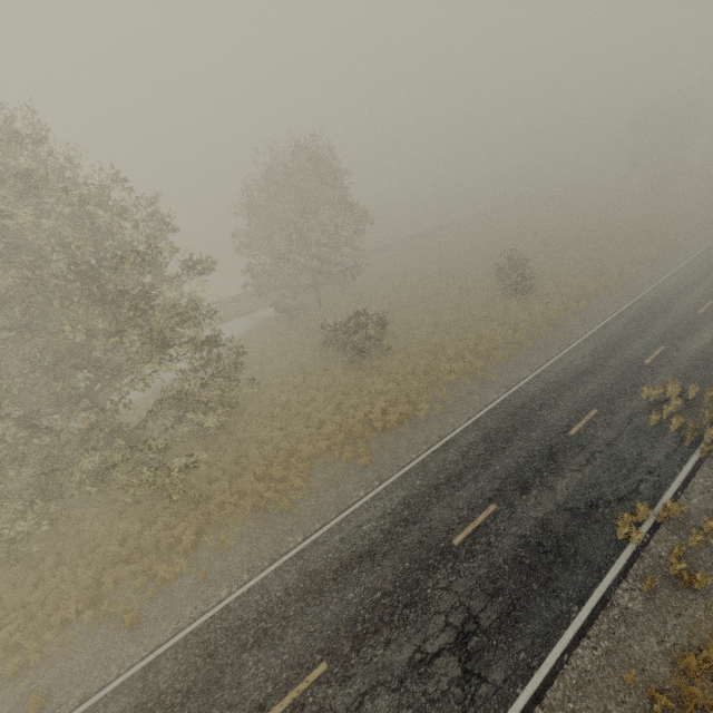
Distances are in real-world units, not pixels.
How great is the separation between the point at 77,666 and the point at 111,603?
180cm

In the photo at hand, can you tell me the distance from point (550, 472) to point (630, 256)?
28.6 meters

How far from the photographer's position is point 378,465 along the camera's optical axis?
1605 centimetres

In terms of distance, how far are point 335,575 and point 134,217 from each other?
1484 cm

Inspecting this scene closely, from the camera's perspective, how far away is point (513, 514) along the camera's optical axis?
12.7 metres

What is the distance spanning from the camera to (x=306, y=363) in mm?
25172

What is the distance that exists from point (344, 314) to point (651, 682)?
26528 mm

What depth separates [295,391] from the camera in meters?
22.1

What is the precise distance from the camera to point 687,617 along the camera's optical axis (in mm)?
9602

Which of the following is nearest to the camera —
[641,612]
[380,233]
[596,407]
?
[641,612]

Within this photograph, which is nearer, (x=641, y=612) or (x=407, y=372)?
(x=641, y=612)

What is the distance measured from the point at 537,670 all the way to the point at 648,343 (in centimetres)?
1839

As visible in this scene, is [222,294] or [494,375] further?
[222,294]

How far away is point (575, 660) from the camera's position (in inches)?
363

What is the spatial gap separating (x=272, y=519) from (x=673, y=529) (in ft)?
46.1

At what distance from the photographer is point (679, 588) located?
33.4 feet

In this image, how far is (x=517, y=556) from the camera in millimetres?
11430

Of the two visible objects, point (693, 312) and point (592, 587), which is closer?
point (592, 587)

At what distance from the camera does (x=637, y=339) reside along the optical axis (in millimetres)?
20656

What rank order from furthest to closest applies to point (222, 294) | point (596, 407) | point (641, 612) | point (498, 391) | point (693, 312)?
point (222, 294) > point (693, 312) > point (498, 391) > point (596, 407) > point (641, 612)

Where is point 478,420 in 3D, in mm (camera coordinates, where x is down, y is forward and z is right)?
(3088, 17188, 5881)

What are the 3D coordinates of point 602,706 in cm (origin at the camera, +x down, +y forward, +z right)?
(829, 844, 581)

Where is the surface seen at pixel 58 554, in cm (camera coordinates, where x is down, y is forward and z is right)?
(828, 1492, -1247)
